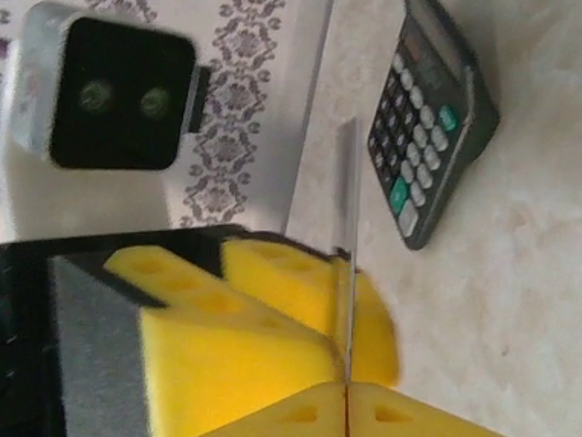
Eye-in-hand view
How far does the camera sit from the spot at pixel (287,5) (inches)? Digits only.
26.3
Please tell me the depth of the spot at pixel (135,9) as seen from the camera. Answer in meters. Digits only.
0.626
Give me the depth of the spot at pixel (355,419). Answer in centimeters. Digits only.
7.8
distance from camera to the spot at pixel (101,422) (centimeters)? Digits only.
12.8
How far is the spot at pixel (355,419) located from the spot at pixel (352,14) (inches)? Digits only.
20.8
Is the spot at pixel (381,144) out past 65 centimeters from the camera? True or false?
false
